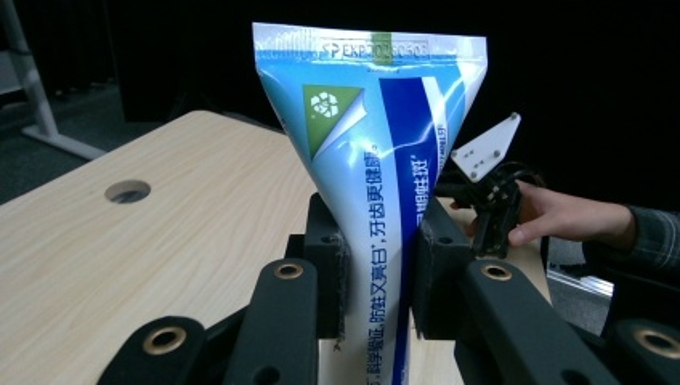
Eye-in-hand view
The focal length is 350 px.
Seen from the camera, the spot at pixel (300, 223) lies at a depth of 43.0 centimeters.
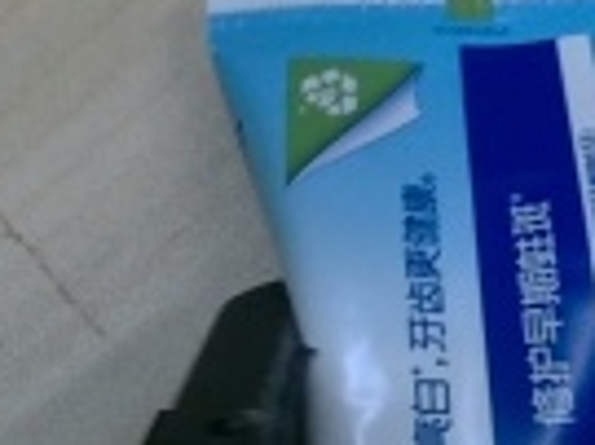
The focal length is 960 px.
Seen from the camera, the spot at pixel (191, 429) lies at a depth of 7.2 centimeters.
